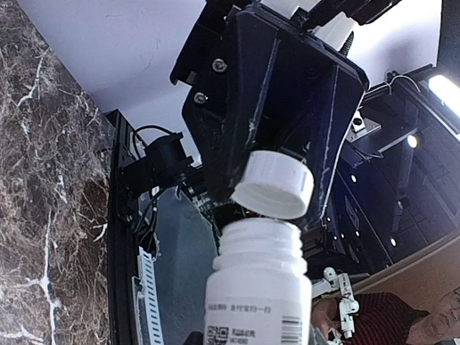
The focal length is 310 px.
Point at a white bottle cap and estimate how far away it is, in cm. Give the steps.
Position in the image: (275, 187)
Edges: (245, 172), (309, 200)
Size in pixels = sqrt((309 - 245)^2 + (200 - 172)^2) = 70 px
Actual size ≈ 2.4 cm
Distance from the camera = focal length * actual size / size in pixels = 310 * 2.4 / 70 = 10.6 cm
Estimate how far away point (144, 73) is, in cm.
63.5
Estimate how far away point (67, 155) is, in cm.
41.4
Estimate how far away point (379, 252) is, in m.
5.16
